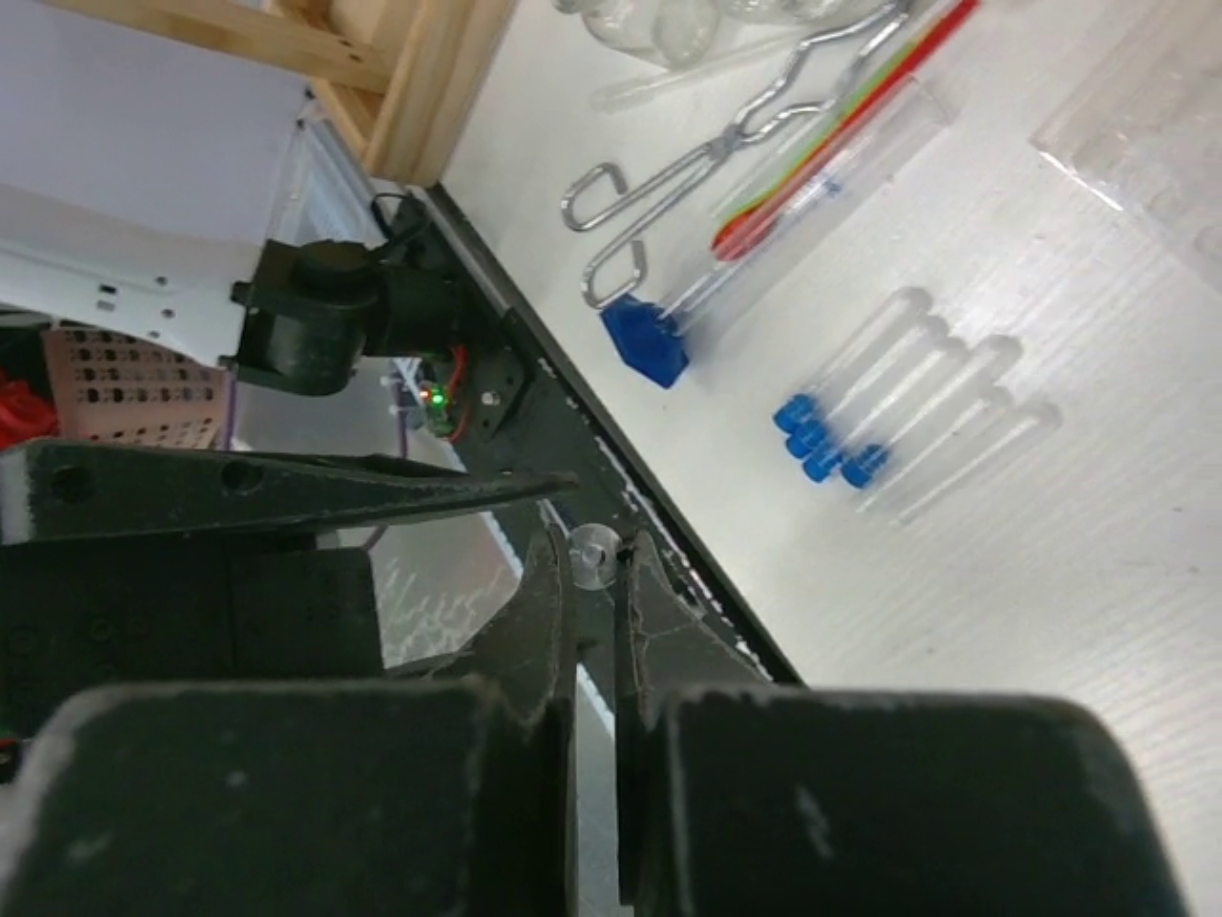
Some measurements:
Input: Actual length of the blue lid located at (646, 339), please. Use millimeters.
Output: 51 millimeters, roughly.
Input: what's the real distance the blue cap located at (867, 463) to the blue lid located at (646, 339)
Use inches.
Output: approx 4.7 inches
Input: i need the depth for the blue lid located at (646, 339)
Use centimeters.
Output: Roughly 36.4 centimeters.
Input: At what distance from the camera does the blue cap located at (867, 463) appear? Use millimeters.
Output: I'd estimate 322 millimeters.
